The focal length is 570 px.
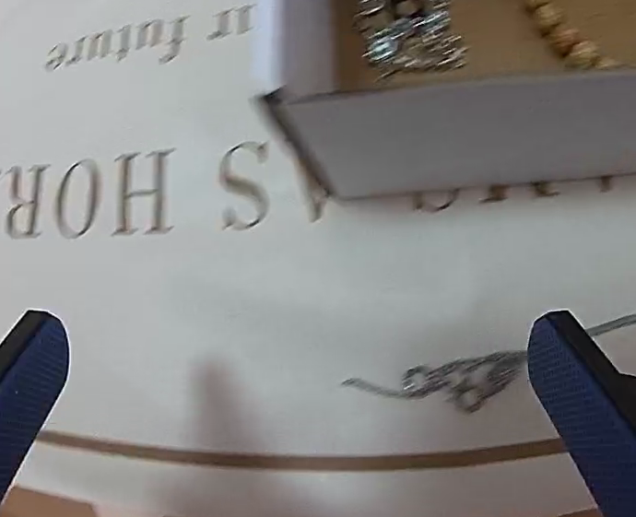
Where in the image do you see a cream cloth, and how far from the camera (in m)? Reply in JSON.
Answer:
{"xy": [106, 170], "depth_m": 0.191}

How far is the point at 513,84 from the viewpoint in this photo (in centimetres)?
9.7

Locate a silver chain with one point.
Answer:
[471, 379]

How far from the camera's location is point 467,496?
15.0 cm

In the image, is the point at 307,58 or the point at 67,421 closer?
the point at 307,58

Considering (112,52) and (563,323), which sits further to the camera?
(112,52)

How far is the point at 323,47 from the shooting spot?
154 millimetres

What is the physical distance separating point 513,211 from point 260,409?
9.5cm

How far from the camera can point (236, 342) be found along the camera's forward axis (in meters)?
0.171

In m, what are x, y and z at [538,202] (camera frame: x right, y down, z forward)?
(0.066, -0.015, 0.159)

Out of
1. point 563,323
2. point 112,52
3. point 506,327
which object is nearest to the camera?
point 563,323

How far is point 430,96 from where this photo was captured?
10.2 cm

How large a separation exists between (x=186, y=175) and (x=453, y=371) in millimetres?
106

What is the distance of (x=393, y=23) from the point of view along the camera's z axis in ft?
0.575

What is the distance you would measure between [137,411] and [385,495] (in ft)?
0.266

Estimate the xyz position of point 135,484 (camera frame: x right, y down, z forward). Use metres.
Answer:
(-0.058, 0.076, 0.169)

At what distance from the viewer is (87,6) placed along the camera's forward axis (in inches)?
8.17

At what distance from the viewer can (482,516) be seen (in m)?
0.148

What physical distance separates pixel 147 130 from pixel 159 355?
78 millimetres

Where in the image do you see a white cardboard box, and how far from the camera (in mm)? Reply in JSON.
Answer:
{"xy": [586, 123], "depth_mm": 115}
